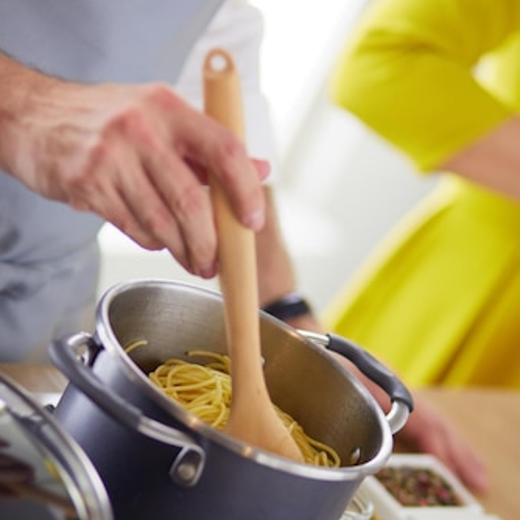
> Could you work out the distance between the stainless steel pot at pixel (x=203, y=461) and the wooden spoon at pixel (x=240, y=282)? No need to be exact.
around 14 centimeters
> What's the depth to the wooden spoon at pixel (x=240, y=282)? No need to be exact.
around 121 centimeters
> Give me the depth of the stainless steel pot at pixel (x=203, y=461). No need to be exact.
around 112 centimeters
